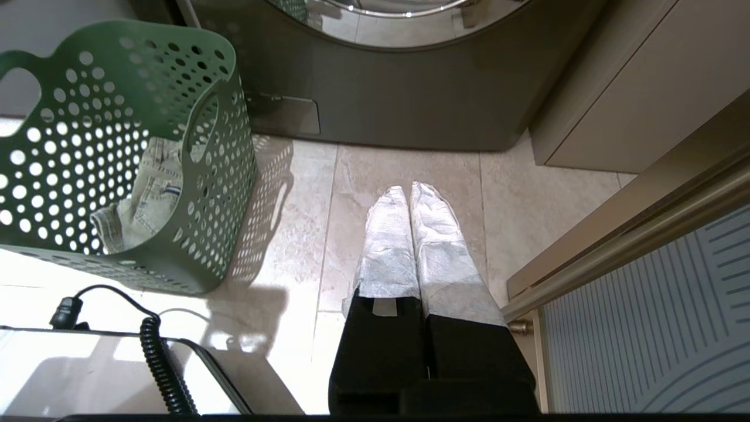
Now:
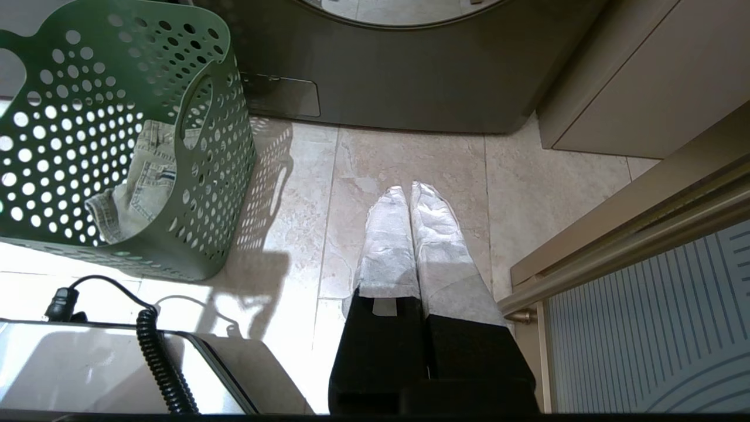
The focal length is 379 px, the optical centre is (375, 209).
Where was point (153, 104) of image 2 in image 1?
[159, 122]
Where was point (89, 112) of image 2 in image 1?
[98, 129]
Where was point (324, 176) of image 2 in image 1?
[323, 191]
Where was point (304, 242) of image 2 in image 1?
[304, 256]
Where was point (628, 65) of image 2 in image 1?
[614, 85]
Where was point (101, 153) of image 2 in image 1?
[107, 168]
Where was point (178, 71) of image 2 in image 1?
[184, 91]
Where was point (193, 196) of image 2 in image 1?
[197, 208]
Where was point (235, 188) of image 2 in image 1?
[237, 202]
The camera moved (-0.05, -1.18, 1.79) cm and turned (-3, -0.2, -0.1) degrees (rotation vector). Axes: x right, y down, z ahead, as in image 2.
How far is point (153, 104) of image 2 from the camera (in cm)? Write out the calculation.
Same point in image 1: (159, 122)
Lens distortion: small
Corrected for the turn = (159, 122) rotated by (3, 0.2, 0.1) degrees = (158, 101)
Disparity in x = 158 - 153 = 5 px, too small to triangulate
Estimated depth ≈ 72.5 cm
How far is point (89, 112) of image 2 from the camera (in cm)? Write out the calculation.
Same point in image 1: (98, 129)
Lens distortion: small
Corrected for the turn = (98, 129) rotated by (3, 0.2, 0.1) degrees = (97, 108)
Disparity in x = 97 - 89 = 8 px, too small to triangulate
Estimated depth ≈ 61.2 cm
